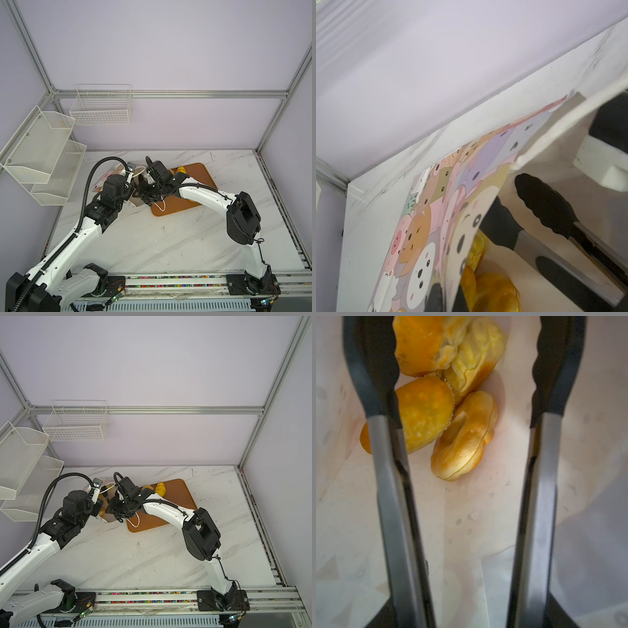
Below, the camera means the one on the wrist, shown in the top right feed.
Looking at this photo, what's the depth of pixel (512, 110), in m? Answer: about 0.475 m
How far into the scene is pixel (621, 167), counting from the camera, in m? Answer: about 0.112 m
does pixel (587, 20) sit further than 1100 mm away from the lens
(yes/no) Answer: no
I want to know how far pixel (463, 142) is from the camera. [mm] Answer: about 479 mm
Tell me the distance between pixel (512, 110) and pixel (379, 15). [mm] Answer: about 292 mm
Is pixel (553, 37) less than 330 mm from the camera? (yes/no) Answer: no
